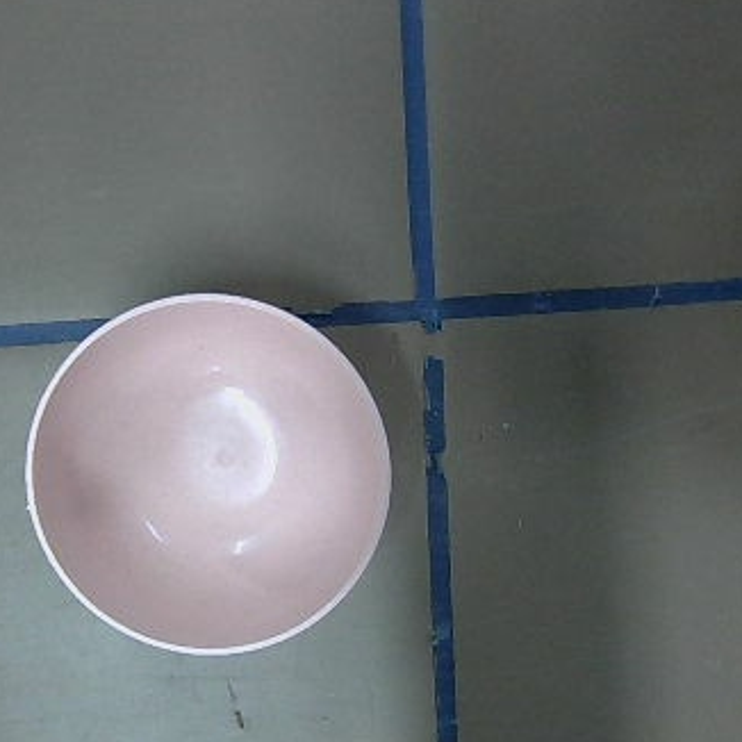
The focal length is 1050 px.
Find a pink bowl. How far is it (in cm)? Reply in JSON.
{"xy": [212, 472], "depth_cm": 49.0}
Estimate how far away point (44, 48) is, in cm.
46.5
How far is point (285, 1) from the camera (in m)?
0.46
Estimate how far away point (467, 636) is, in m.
0.51
